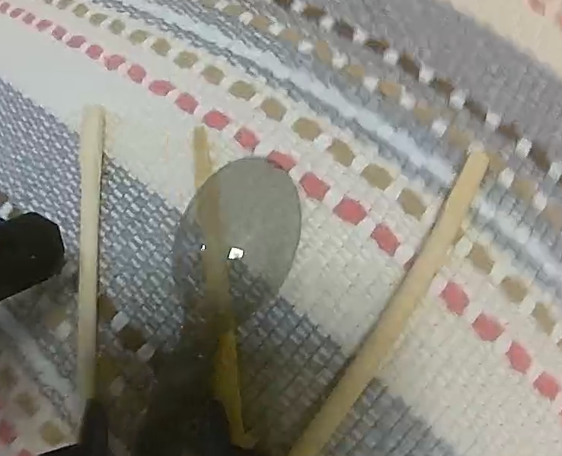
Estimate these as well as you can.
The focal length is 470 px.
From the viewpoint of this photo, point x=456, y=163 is 124 millimetres away.
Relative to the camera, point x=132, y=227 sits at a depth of 126 millimetres.
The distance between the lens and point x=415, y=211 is 120 millimetres.
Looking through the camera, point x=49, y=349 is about 117 millimetres away.
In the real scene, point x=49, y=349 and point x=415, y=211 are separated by 108 millimetres, point to point.
